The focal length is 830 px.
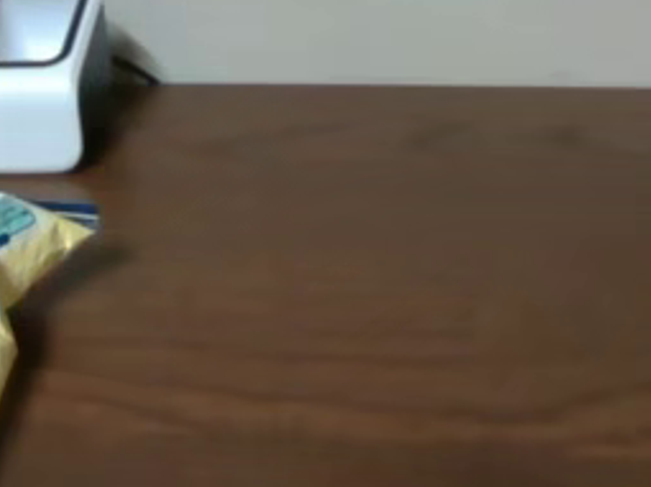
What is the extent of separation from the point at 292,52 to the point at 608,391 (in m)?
0.35

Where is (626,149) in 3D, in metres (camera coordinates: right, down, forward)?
(0.186, -0.059, 0.515)

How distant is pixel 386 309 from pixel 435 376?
0.160 feet

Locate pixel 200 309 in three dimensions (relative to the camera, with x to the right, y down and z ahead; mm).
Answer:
(-59, 31, 390)

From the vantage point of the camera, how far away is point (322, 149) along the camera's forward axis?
20.58 inches

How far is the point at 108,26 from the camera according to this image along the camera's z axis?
1.765 feet

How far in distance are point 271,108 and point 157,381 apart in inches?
10.85

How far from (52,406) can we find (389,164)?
252 mm

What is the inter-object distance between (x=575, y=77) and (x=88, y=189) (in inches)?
13.65

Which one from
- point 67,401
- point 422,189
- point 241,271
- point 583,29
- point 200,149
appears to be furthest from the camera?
point 583,29

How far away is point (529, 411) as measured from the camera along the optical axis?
0.33 m

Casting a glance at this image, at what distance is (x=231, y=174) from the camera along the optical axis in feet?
1.63

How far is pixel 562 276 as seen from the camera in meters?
0.41

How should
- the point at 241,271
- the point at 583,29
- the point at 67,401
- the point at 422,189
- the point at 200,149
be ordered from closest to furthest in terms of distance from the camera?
the point at 67,401 → the point at 241,271 → the point at 422,189 → the point at 200,149 → the point at 583,29

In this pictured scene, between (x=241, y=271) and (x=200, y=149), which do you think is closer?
(x=241, y=271)

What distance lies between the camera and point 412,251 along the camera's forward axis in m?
0.43

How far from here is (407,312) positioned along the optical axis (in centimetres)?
38.5

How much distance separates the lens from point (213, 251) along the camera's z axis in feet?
1.41

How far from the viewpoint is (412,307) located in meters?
0.39

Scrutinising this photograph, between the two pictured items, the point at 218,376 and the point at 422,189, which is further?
the point at 422,189

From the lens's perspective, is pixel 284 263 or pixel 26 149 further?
pixel 26 149

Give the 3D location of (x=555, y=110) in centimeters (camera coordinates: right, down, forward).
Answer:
(15.5, -9.0, 56.3)

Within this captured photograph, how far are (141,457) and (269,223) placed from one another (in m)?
0.17
